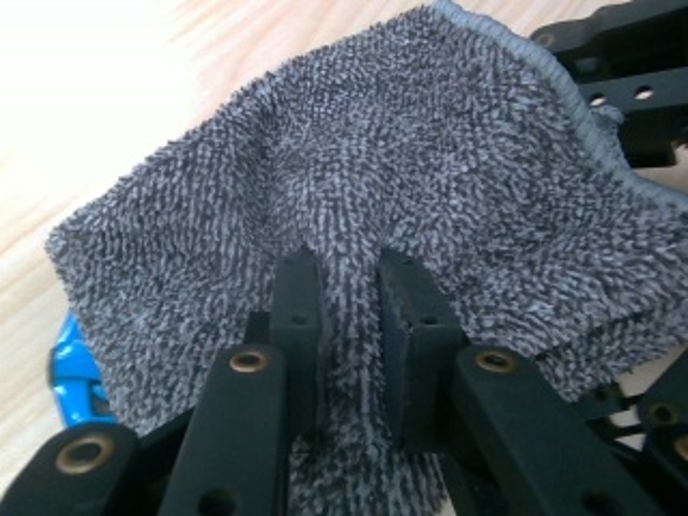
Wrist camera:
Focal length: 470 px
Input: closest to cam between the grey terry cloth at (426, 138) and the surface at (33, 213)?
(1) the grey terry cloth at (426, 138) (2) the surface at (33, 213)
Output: 1
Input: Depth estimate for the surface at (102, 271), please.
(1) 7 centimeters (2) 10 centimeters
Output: 2
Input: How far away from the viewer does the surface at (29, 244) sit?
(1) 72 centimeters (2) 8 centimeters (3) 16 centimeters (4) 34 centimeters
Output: 3
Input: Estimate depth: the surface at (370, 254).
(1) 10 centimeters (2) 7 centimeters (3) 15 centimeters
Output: 1
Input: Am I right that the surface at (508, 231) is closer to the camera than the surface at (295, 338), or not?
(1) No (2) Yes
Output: 1
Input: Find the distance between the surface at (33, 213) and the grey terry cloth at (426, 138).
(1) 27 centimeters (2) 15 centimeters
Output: 2
